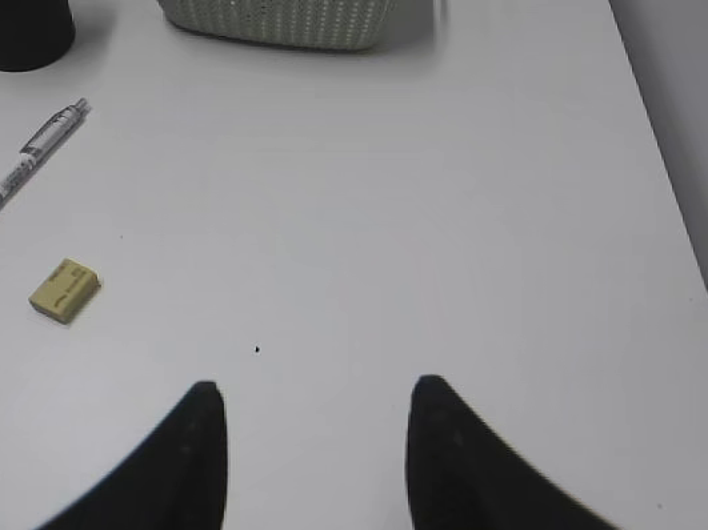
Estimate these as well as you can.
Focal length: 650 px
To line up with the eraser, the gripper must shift left.
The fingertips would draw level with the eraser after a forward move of 8.9 inches.
